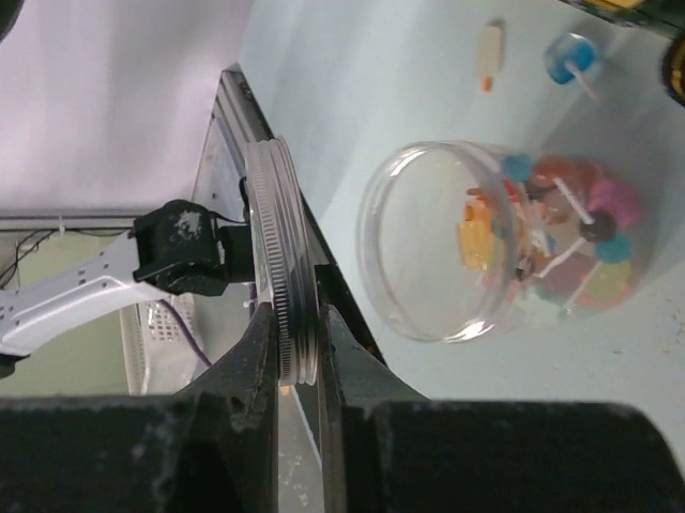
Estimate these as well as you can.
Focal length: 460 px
* **point (174, 233) z-depth:** 43.7 cm
* **estimated depth of point (624, 312):** 22.3 cm
* **proximity winner point (339, 257) vs point (50, 230):** point (339, 257)
* **line length point (145, 180) to point (213, 144):** 15.7 cm
* **point (145, 180) camera distance:** 75.7 cm
